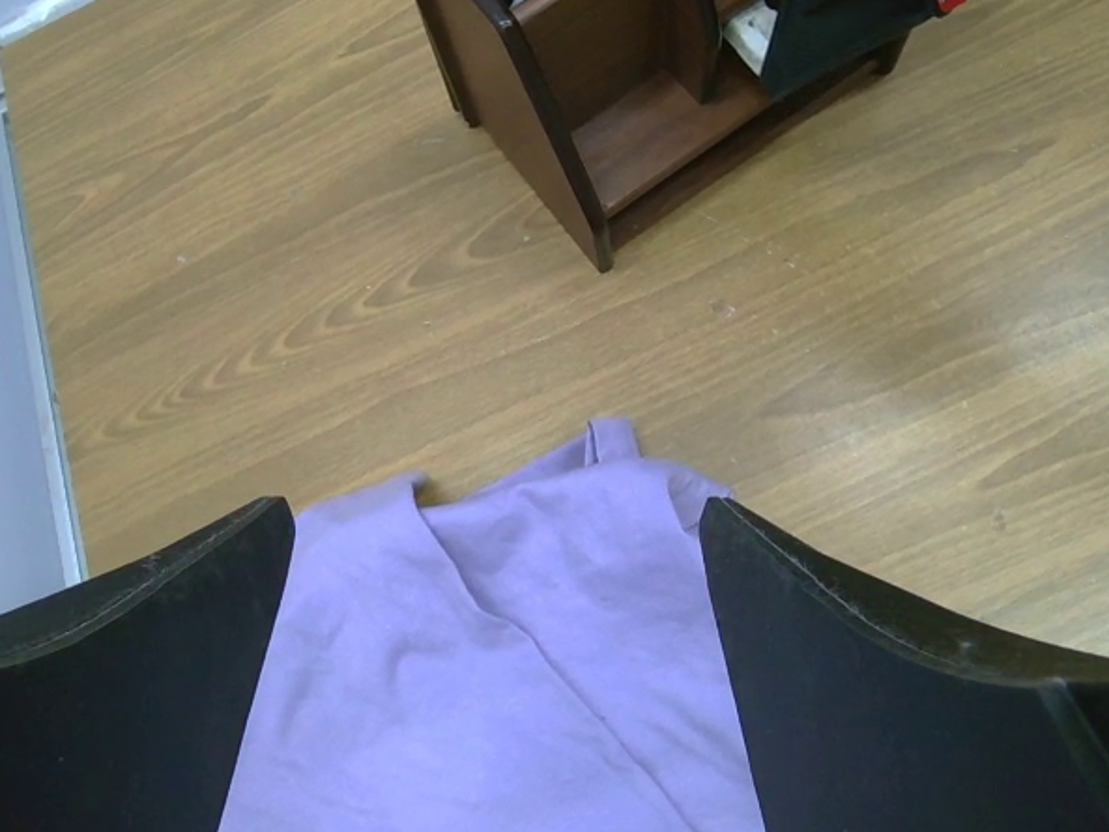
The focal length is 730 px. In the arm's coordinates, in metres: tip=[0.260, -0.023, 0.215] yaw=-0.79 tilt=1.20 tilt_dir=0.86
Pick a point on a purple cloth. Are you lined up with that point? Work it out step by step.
Purple cloth: at (492, 683)
Going straight down, the gripper lands at: (593, 590)
Error right in the image ≈ -0.046 m
Error up in the image ≈ -0.038 m
Image right, in the arm's axes = (cos(yaw), sin(yaw)) = (cos(-0.79), sin(-0.79)) = (0.704, -0.710)
Image up, in the arm's axes = (-sin(yaw), cos(yaw)) = (0.710, 0.704)
Move = error right × image right + error up × image up = -0.046 × (0.704, -0.710) + (-0.038) × (0.710, 0.704) = (-0.059, 0.006) m
New position = tip + move = (0.260, -0.023) + (-0.059, 0.006) = (0.201, -0.017) m
Length of the move = √((-0.059)² + 0.006²) = 0.059 m
Lined up (within 0.02 m)? 0.059 ≥ 0.02, so no
